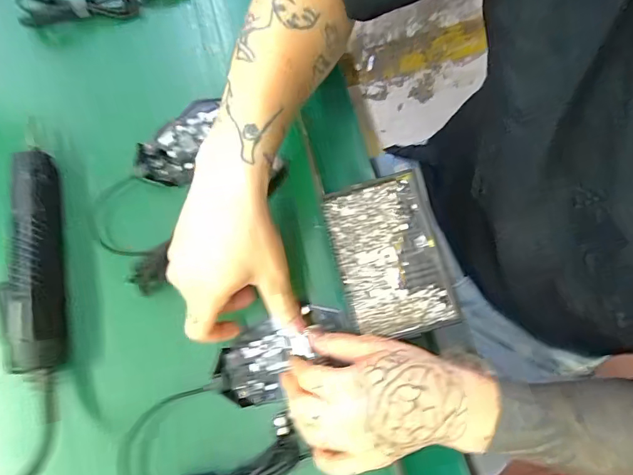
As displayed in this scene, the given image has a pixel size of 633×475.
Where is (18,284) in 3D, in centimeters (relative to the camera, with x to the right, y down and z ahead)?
(-25.0, 4.0, 38.2)

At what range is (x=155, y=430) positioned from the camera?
1.218 feet

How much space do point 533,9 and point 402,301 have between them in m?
0.232

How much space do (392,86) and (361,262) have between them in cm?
104.1

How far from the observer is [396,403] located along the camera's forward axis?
29.1 centimetres

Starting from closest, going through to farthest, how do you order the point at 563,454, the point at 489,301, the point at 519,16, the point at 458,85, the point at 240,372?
the point at 519,16
the point at 563,454
the point at 240,372
the point at 489,301
the point at 458,85

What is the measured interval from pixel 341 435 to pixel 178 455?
0.152 meters

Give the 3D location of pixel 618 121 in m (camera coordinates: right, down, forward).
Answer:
(0.154, -0.059, 0.214)

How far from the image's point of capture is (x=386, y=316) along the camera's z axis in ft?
1.208

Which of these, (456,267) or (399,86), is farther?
(399,86)

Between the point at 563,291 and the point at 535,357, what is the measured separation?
175 millimetres

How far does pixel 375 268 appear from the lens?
14.94 inches

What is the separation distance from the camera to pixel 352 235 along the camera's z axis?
38.3cm

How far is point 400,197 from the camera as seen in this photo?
1.287 feet

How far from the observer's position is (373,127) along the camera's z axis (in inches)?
48.43

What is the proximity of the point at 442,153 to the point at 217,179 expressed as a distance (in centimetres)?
31.2

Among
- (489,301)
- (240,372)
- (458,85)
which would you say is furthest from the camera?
(458,85)

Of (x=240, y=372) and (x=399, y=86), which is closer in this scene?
(x=240, y=372)

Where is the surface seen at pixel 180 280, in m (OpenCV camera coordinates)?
(-0.098, 0.031, 0.324)

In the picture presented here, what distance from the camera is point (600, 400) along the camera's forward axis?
0.304 meters

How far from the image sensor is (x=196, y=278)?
0.316 m

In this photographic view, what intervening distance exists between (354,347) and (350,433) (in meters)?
0.061

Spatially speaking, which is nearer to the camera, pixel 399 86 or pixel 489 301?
pixel 489 301
